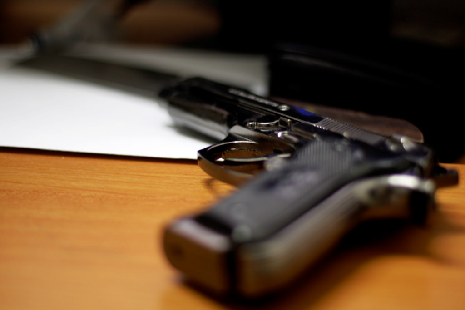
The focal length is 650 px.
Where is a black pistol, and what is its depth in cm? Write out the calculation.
Position in the image: (288, 187)
Endpoints: (165, 231), (452, 171)
Size in the image = √((452 - 165)² + (231 - 171)²) = 293 px
Physical size ≈ 11.8 cm
Distance from the camera = focal length · physical size / size in the image = 650 · 11.8 / 293 = 26.2 cm
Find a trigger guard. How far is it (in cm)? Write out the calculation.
Position in the image: (233, 164)
Endpoints: (198, 162), (289, 155)
Size in the image = √((289 - 198)² + (162 - 155)²) = 91 px
Physical size ≈ 4.3 cm
Distance from the camera = focal length · physical size / size in the image = 650 · 4.3 / 91 = 30.7 cm
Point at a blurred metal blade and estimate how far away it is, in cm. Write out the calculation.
Position in the image: (103, 74)
Endpoints: (18, 62), (178, 79)
Size in the image = √((178 - 18)² + (79 - 62)²) = 161 px
Physical size ≈ 12.3 cm
Distance from the camera = focal length · physical size / size in the image = 650 · 12.3 / 161 = 49.7 cm
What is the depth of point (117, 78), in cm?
48.2
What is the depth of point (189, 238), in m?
0.238
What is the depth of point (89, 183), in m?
0.322
